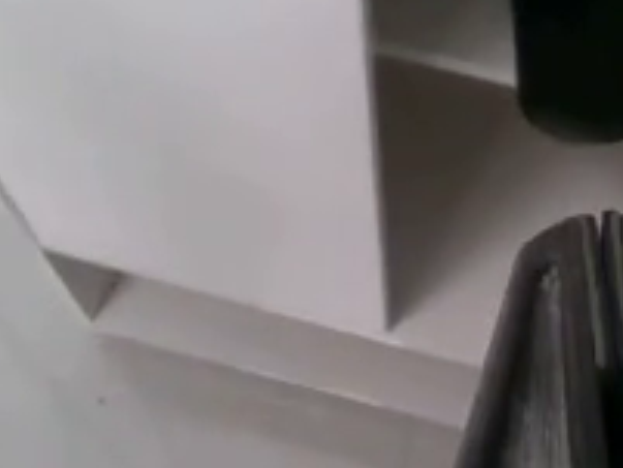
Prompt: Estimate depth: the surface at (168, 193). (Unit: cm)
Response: 73.2 cm

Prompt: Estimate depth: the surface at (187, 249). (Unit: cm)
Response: 79.4 cm

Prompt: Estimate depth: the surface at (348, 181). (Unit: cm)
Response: 64.6 cm

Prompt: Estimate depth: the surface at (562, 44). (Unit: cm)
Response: 50.9 cm

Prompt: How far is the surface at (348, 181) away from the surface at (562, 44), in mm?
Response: 182 mm

